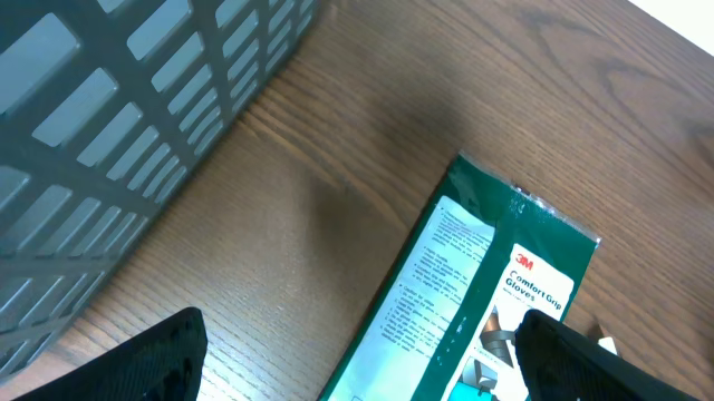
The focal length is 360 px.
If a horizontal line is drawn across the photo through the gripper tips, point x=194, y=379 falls below it.
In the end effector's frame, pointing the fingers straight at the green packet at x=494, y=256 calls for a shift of 11 cm right and 9 cm down.
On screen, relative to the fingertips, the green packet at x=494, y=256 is higher.
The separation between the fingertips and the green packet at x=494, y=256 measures 21 cm.
